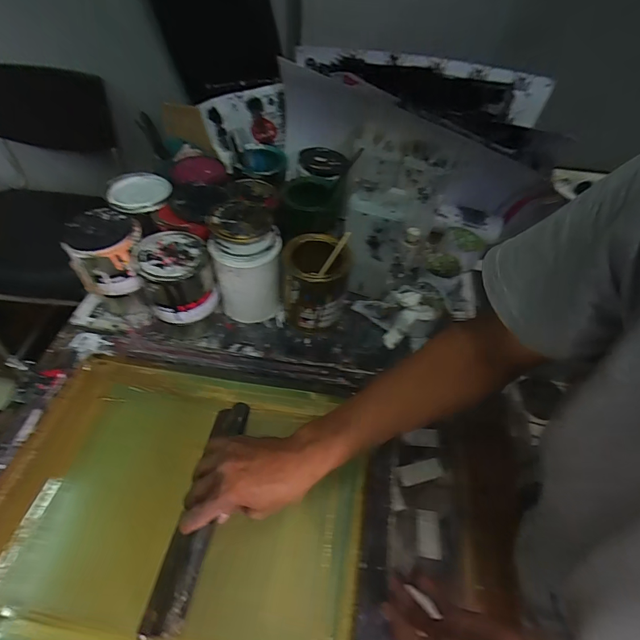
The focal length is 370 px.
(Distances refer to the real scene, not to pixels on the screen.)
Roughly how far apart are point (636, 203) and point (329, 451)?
31.2cm

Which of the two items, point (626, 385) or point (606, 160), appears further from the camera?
point (606, 160)

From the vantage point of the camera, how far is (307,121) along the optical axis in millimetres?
738

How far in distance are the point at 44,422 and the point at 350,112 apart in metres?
0.690

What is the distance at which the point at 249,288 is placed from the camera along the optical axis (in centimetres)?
62.5

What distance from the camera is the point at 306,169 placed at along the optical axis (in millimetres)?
734

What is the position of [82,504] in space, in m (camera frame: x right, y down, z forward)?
(-0.302, 0.234, 0.468)

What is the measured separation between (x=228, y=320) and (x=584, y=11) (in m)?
0.776

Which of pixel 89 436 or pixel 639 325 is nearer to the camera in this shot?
pixel 639 325

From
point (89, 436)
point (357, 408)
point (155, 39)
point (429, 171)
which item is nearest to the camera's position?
point (357, 408)

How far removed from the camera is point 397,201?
593 mm

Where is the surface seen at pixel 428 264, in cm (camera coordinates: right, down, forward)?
(22.7, -11.6, 77.0)

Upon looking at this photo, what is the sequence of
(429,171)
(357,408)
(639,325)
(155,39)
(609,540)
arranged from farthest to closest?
(155,39) → (429,171) → (357,408) → (609,540) → (639,325)

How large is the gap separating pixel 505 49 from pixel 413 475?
26.87 inches

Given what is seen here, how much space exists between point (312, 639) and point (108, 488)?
0.308 metres

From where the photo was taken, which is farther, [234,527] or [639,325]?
[234,527]

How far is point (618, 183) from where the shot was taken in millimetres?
242

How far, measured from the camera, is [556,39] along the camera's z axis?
0.598 metres

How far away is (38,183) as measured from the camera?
1106 mm

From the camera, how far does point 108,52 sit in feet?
2.842

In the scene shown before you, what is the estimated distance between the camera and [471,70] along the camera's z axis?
64.7 cm

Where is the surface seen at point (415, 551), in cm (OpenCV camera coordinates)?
(12.2, 29.6, 47.3)

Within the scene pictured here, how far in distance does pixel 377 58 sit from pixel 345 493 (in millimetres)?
686
